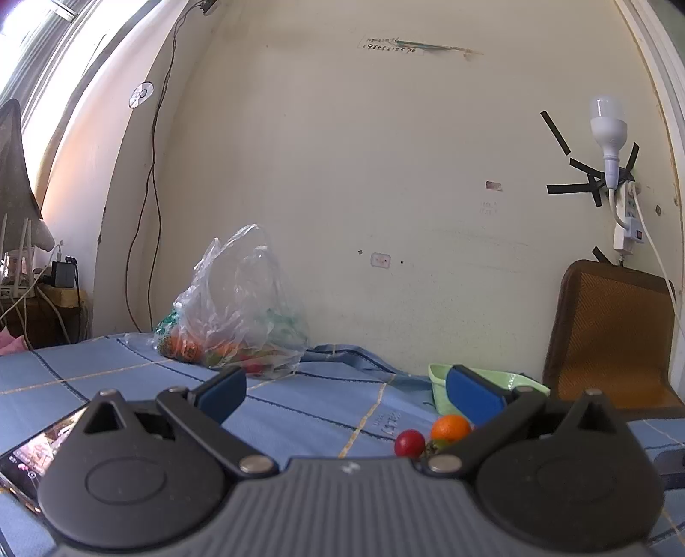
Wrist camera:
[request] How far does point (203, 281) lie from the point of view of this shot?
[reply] 0.463 m
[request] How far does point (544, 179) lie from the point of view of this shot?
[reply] 0.512 m
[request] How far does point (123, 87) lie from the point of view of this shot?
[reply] 0.519 m
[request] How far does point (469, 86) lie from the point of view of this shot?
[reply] 0.531 m
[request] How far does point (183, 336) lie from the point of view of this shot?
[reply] 0.441 m
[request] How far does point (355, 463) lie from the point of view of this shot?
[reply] 0.060 m
